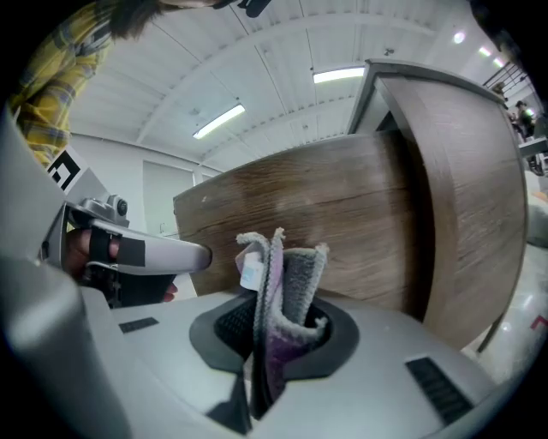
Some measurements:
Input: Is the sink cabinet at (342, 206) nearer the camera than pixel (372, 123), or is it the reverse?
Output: Closer: the sink cabinet at (342, 206)
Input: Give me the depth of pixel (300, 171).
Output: I'd estimate 14.5cm.
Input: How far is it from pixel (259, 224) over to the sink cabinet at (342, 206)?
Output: Around 10.2cm.
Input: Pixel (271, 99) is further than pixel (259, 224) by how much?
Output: 188.8cm farther.
